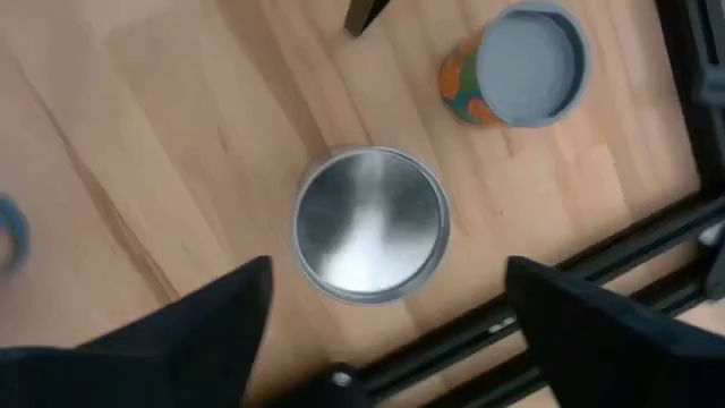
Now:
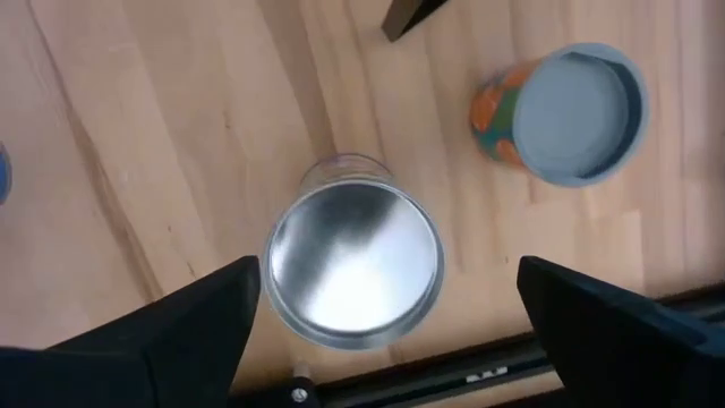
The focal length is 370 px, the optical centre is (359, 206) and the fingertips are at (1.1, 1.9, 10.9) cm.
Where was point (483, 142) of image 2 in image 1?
[456, 109]
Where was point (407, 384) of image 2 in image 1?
[435, 348]
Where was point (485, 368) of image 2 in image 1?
[505, 316]
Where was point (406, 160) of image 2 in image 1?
[392, 141]
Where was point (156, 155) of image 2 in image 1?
[163, 183]
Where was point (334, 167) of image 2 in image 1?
[328, 156]
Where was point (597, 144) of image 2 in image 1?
[554, 86]
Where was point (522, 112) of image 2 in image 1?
[484, 71]
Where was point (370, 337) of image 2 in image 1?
[397, 291]
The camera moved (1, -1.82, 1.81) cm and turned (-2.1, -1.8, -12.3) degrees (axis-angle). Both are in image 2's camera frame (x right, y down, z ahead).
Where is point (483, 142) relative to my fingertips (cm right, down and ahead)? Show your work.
In image 1: (456, 109)
Lens distortion: small
Corrected for the turn = (456, 109) rotated by (2.1, 1.8, 12.3) degrees = (490, 118)
Disparity in y = 118 − 142 = -24 px
Pixels from centre = 118 − 206 = -88 px
Depth = (focal length × move down − pixels from centre × move ahead) ÷ disparity = (370 × (-1.82) − (-88) × 1.81) ÷ (-24) = (-673.4 − (-159.28)) ÷ (-24) = -514.12 ÷ (-24) = 21.4 cm
Right of the camera = (x − centre x) × depth ÷ focal length = (483 − 359) × 21.4 ÷ 370 = 7.2 cm
Down from the camera = (y − centre y) × depth ÷ focal length = (142 − 206) × 21.4 ÷ 370 = -3.7 cm
From the fingertips = (right, down, depth) − fingertips = (7.2, -3.7, 21.4) − (1.1, 1.9, 10.9) = (6.1, -5.6, 10.5) cm
Between the fingers? no
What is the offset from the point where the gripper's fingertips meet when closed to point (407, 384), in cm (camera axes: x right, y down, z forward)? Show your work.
In image 1: (435, 348)
Lens distortion: small
Corrected for the turn = (435, 348) rotated by (2.1, 1.8, 12.3) degrees = (416, 347)
Disparity in y = 347 − 384 = -37 px
Pixels from centre = 347 − 206 = 141 px
Depth = (focal length × move down − pixels from centre × move ahead) ÷ disparity = (370 × (-1.82) − 141 × 1.81) ÷ (-37) = (-673.4 − 255.21) ÷ (-37) = -928.61 ÷ (-37) = 25.1 cm
Right of the camera = (x − centre x) × depth ÷ focal length = (407 − 359) × 25.1 ÷ 370 = 3.3 cm
Down from the camera = (y − centre y) × depth ÷ focal length = (384 − 206) × 25.1 ÷ 370 = 12.1 cm
From the fingertips = (right, down, depth) − fingertips = (3.3, 12.1, 25.1) − (1.1, 1.9, 10.9) = (2.2, 10.2, 14.2) cm
Between the fingers? no
